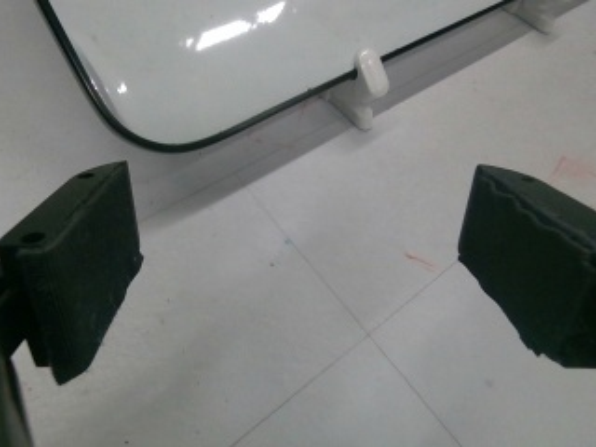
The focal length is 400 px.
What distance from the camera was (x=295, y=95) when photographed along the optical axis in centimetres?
17.2

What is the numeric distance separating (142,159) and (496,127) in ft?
0.609

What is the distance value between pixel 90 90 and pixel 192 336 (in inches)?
3.65

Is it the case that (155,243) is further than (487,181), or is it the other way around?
(155,243)

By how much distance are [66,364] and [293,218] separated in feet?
0.382

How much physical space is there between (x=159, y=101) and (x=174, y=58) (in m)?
0.017

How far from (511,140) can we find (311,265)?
0.136 metres

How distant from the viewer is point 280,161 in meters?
0.191

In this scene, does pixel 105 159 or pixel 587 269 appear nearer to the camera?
pixel 587 269

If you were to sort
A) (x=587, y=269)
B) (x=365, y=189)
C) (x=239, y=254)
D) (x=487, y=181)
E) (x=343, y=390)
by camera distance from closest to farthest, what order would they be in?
(x=587, y=269)
(x=487, y=181)
(x=343, y=390)
(x=239, y=254)
(x=365, y=189)

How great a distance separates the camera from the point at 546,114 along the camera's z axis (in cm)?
23.6

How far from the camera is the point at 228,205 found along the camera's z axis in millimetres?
174

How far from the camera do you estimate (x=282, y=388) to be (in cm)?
13.9

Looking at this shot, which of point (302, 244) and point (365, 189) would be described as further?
point (365, 189)

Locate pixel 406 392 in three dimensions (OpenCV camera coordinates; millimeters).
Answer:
(39, 60, 146)

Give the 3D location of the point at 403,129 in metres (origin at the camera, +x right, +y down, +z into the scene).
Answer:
(0.054, -0.049, 0.214)

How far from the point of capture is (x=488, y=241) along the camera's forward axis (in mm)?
90

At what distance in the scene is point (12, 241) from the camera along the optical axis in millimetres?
64

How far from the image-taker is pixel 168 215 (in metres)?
0.167

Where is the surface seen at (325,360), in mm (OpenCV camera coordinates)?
(10, 50, 147)

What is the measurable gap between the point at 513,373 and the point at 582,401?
26 millimetres

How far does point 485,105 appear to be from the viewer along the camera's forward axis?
0.765ft

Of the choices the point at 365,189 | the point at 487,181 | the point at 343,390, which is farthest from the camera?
the point at 365,189
